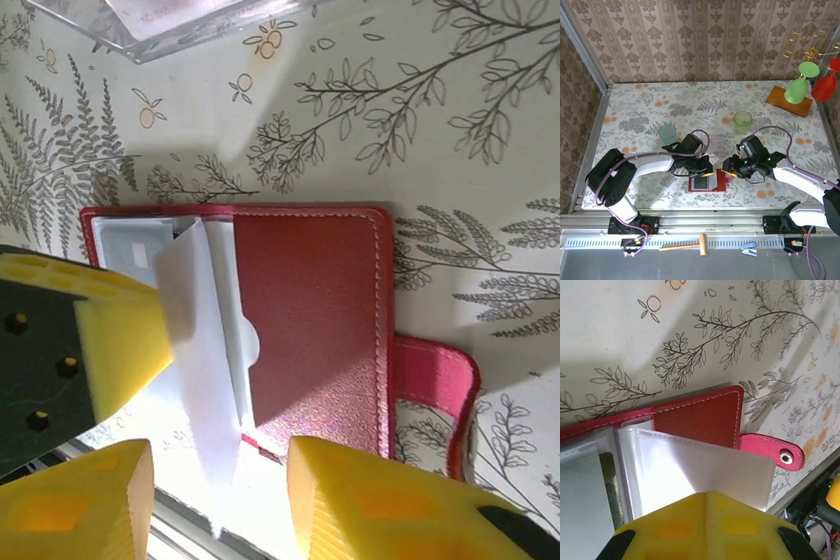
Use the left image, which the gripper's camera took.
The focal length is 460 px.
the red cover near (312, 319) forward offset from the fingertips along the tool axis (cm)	6
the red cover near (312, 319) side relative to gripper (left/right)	right
